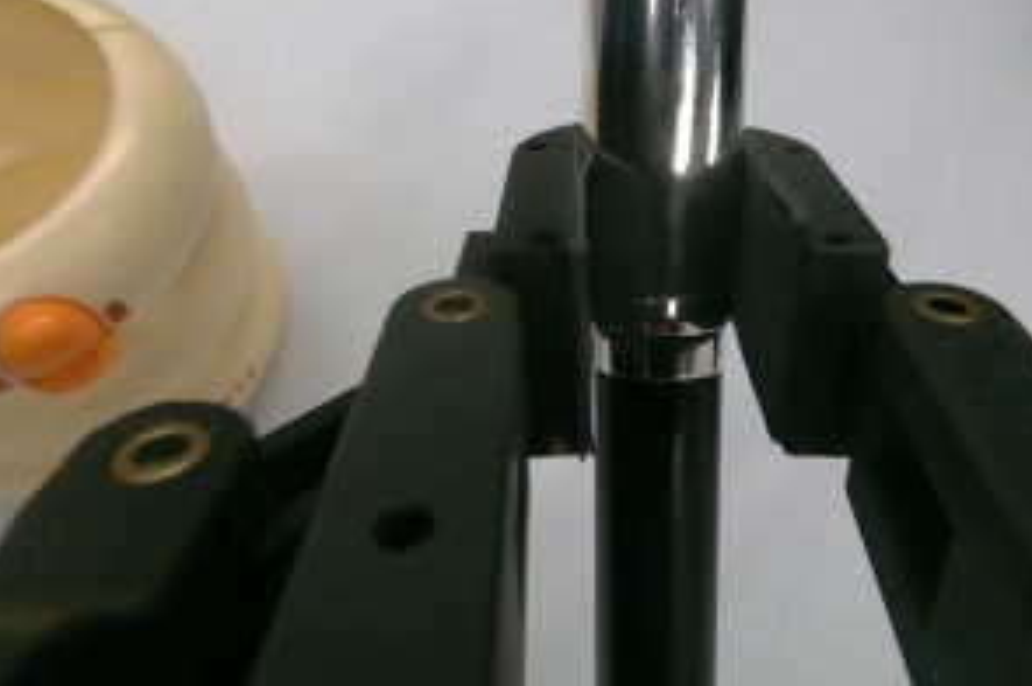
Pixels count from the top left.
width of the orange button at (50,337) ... 1.8 cm
